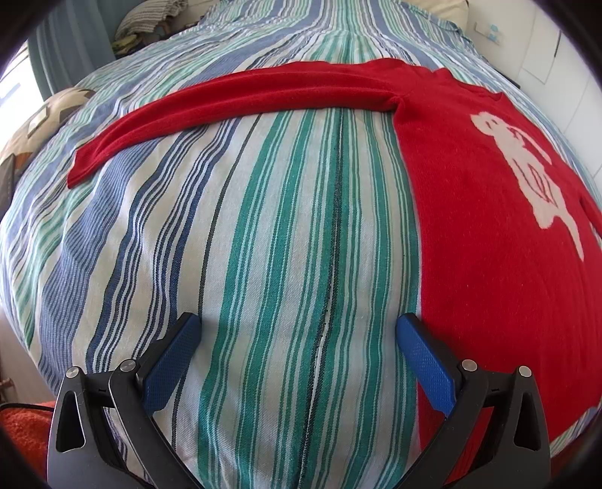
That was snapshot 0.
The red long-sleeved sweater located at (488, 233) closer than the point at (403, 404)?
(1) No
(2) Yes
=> 1
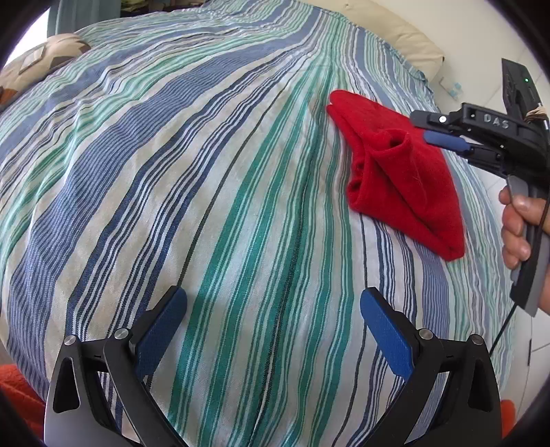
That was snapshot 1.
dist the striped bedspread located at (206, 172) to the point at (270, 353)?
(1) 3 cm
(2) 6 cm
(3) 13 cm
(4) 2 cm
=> 3
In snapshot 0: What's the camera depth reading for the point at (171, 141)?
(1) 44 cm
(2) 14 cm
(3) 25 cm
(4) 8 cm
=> 2
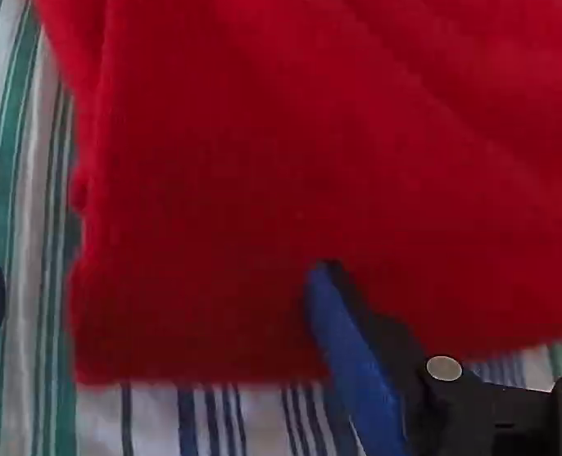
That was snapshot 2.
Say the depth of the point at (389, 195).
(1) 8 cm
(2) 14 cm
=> 2
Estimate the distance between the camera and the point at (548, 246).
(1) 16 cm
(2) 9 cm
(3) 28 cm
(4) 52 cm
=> 1
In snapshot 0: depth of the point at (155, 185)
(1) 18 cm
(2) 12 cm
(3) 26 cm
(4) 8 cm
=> 2
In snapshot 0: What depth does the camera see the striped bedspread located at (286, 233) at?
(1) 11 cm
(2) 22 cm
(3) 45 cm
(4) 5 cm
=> 1
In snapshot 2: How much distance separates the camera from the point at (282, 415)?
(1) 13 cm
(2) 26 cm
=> 1
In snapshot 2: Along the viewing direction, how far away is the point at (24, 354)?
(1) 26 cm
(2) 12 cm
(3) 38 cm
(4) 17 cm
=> 2
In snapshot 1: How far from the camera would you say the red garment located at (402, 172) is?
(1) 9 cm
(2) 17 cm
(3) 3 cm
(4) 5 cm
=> 2
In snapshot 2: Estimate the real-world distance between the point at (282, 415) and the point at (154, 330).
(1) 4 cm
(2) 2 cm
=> 1
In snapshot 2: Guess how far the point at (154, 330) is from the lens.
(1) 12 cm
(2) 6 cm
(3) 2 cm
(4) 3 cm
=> 1
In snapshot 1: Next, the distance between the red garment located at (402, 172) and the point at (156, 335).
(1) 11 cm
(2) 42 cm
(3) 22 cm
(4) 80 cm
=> 3
